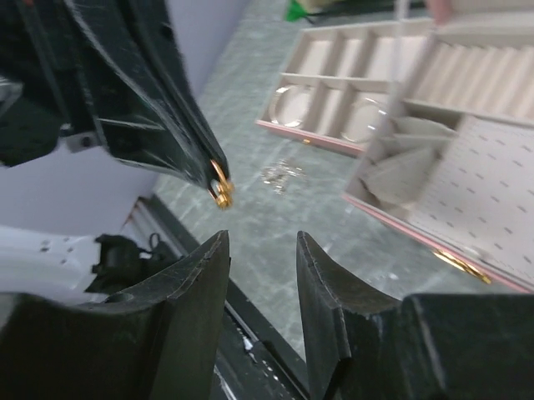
Prompt: Give me the signed offset of the gold clasp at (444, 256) from the camera along each of the axes x forward, y left, z up, in m.
Response: (0.231, -0.121, -0.041)

